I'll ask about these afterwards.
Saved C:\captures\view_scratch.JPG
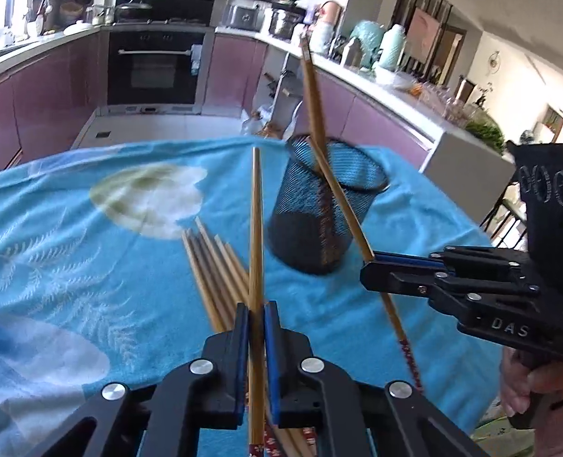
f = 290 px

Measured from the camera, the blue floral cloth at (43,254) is 0.18m away.
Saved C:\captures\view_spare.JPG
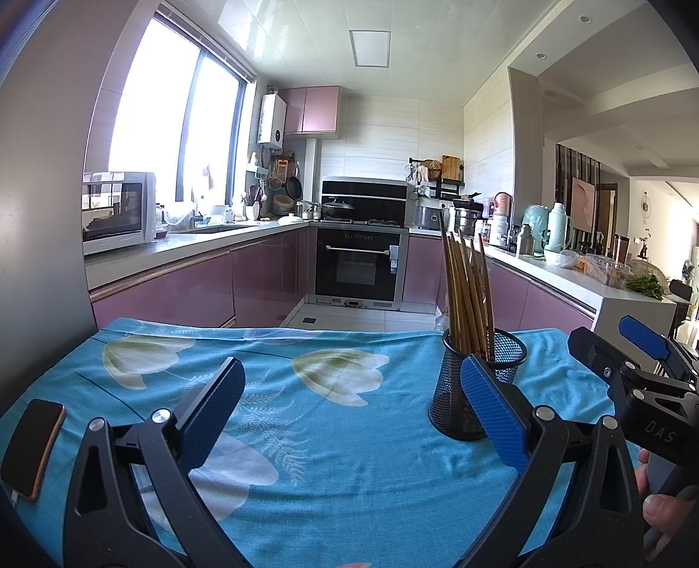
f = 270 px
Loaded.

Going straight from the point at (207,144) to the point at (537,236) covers 2.47m.
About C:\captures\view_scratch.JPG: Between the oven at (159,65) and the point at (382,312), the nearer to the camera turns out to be the point at (382,312).
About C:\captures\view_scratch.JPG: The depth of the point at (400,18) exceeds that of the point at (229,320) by 2.41m.
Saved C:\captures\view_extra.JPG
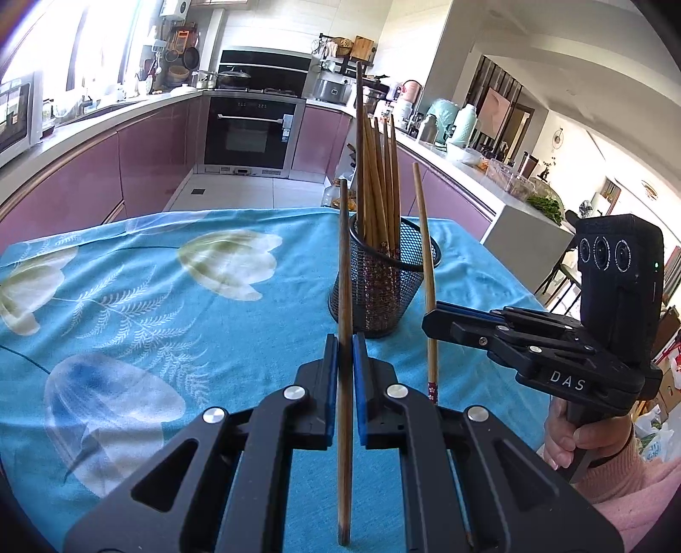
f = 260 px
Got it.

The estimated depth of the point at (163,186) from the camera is 1.30m.
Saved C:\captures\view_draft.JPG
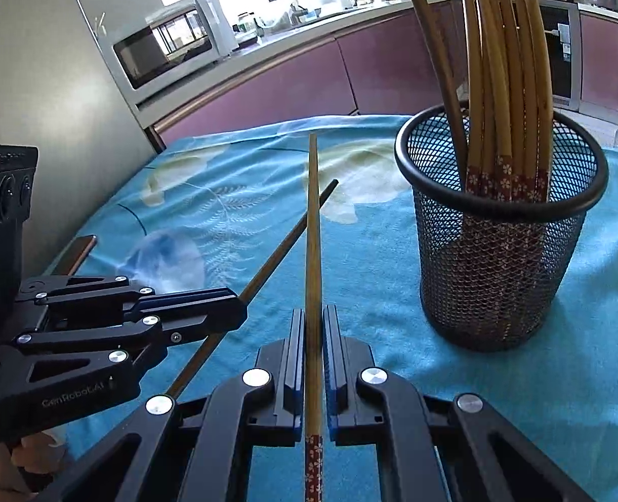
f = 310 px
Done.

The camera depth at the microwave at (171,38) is 0.70m.
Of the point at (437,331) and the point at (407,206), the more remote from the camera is the point at (407,206).
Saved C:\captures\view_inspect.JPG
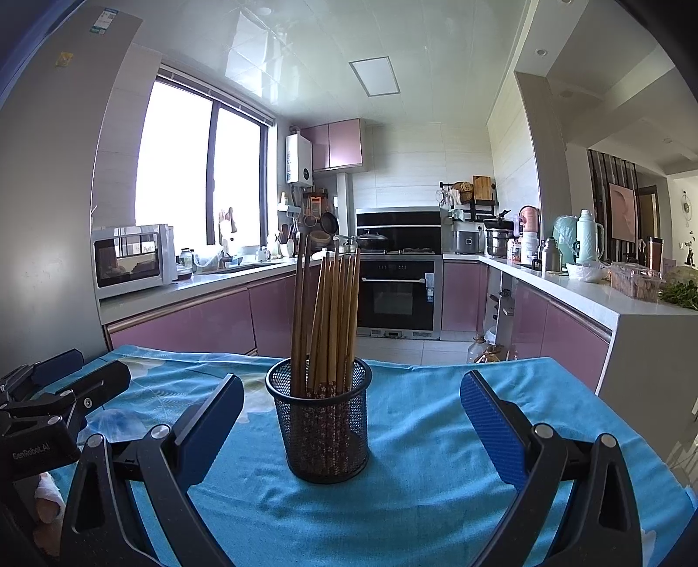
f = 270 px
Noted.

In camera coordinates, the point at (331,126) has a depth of 2.49m.
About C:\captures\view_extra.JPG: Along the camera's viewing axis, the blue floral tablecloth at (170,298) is 0.22m out.
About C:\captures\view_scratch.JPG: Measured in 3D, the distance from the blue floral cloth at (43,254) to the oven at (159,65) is 2.24m.
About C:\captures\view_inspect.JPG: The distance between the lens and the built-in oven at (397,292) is 2.42m.
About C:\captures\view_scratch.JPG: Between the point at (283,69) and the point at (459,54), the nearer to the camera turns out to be the point at (283,69).
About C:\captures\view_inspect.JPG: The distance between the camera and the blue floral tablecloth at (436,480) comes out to 0.19m.
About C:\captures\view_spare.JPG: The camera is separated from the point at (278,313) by 1.88m.
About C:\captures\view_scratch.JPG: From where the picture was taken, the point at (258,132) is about 1.67m away.
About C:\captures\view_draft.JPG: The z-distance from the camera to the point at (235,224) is 0.29m.
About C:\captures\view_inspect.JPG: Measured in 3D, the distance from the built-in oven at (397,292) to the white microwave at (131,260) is 2.09m.
